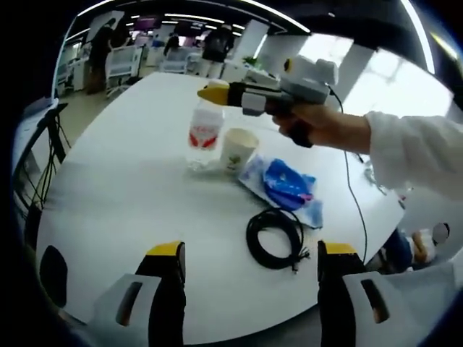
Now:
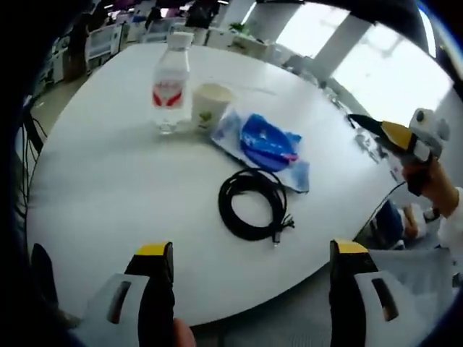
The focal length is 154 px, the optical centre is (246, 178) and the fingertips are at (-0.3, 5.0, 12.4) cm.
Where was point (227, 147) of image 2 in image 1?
[252, 188]
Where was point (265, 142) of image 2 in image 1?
[284, 184]
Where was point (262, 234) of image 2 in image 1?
[282, 264]
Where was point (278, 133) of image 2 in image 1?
[295, 175]
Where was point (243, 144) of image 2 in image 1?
[266, 186]
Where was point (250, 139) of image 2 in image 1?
[272, 181]
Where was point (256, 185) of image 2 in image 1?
[278, 222]
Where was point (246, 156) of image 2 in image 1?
[269, 196]
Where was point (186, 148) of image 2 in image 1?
[216, 187]
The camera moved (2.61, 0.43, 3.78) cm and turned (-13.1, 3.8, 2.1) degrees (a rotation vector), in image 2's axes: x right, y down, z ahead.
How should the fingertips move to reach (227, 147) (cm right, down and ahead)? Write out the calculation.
Same point in image 1: (252, 188)
Lens distortion: too large to triangulate
Depth by eye ≈ 27.2 cm
Right of the camera = (x − centre x) × depth ÷ focal length = (227 − 246) × 27.2 ÷ 154 = -3.4 cm
Down from the camera = (y − centre y) × depth ÷ focal length = (147 − 178) × 27.2 ÷ 154 = -5.5 cm
From the fingertips = (right, down, depth) − fingertips = (-3.4, -5.5, 27.2) − (-0.3, 5.0, 12.4) = (-3.1, -10.5, 14.8) cm
Between the fingers? no
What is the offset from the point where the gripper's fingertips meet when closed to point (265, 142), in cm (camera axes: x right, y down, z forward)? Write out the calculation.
Same point in image 1: (284, 184)
Lens distortion: small
With the camera's turn undone = (284, 184) rotated by (13.1, -3.8, -2.1) degrees = (273, 147)
Shift in x = 273 − 265 = 8 px, too small to triangulate
Depth by eye ≈ 30.6 cm
Right of the camera ≈ 3.9 cm
Down from the camera ≈ -7.4 cm
From the fingertips = (right, down, depth) − fingertips = (3.9, -7.4, 30.6) − (-0.3, 5.0, 12.4) = (4.2, -12.4, 18.2) cm
Between the fingers? no
